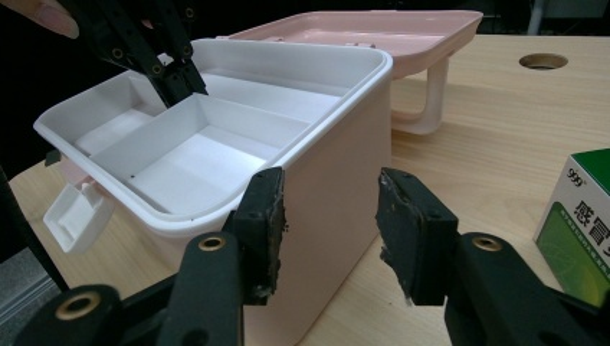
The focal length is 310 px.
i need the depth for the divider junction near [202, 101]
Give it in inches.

8.1

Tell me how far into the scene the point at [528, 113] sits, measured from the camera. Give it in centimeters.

31.8

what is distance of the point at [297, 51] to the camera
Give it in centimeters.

22.6

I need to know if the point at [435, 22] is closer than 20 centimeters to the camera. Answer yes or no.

No.

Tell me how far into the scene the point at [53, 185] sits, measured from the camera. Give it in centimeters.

40.9

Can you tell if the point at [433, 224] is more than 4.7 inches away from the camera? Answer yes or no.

No.

